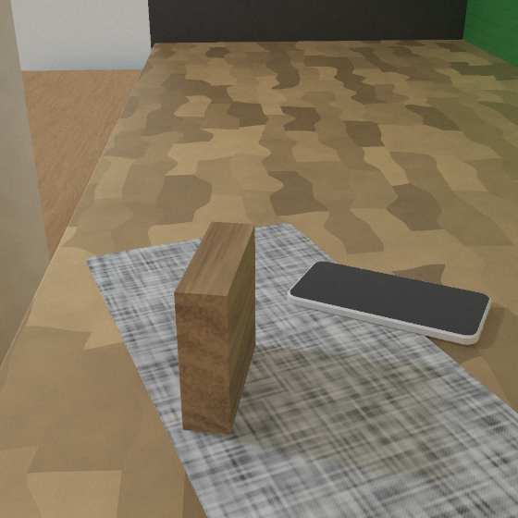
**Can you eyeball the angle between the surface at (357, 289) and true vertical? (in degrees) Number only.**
90

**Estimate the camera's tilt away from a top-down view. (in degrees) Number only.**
64

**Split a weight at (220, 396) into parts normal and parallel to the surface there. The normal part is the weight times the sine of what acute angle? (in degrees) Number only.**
0

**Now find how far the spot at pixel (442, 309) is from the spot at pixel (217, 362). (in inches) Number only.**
9

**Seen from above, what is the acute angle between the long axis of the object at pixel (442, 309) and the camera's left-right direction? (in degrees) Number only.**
26

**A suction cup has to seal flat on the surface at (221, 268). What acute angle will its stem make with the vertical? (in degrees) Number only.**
0

